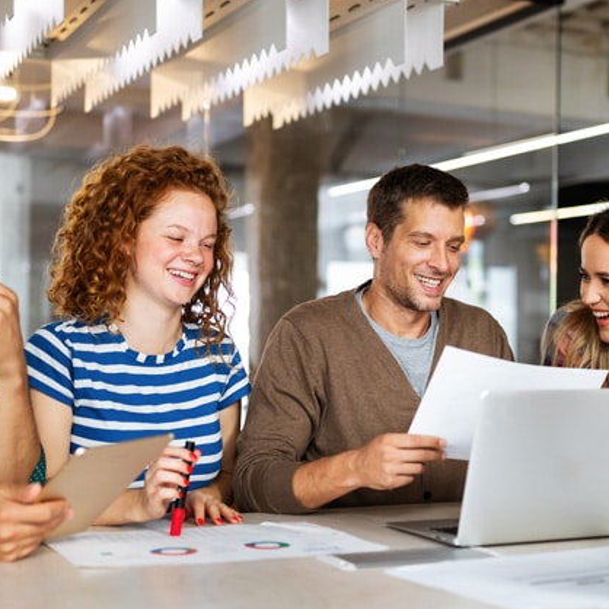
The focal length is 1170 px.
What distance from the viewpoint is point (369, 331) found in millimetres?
2522

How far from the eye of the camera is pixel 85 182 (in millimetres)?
2454

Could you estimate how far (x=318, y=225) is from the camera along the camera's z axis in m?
5.46

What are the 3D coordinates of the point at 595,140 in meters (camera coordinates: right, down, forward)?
(1.26, -0.71, 5.04)

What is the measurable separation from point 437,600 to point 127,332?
1059 mm

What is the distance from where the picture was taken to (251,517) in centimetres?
206

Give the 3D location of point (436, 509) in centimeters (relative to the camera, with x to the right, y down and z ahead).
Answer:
(25, 39, 223)

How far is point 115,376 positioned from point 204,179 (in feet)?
1.43

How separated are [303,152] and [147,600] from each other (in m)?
4.26

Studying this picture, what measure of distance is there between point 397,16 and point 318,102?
19.8 inches

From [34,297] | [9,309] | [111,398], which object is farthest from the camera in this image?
[34,297]

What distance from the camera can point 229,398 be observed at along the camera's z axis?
235cm

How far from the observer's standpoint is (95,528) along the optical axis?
189 cm

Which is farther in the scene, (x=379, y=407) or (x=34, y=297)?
(x=34, y=297)

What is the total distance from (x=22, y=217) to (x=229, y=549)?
330cm

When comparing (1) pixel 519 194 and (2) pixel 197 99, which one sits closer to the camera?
(2) pixel 197 99

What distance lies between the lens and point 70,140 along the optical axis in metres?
4.86

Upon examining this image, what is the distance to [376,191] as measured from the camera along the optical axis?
2692 mm

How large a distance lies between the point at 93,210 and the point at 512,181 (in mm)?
3368

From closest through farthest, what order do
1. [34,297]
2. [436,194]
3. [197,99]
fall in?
1. [436,194]
2. [197,99]
3. [34,297]

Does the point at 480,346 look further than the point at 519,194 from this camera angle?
No

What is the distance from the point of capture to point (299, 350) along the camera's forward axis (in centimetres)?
247

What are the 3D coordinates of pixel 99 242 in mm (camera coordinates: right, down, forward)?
(-392, -118, 2258)
